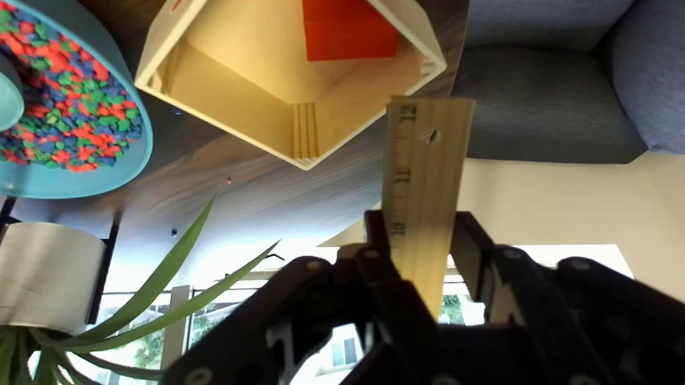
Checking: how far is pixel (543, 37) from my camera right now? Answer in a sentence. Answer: The camera is 1.051 m from pixel (543, 37).
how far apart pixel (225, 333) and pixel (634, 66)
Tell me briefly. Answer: Just about 1.247 m.
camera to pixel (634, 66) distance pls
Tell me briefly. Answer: Maybe 1.005 m.
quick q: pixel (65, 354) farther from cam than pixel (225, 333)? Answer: Yes.
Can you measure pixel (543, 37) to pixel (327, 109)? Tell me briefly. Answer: Roughly 0.980 m.
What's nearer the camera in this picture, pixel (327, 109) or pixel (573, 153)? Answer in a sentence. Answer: Pixel (327, 109) is closest.
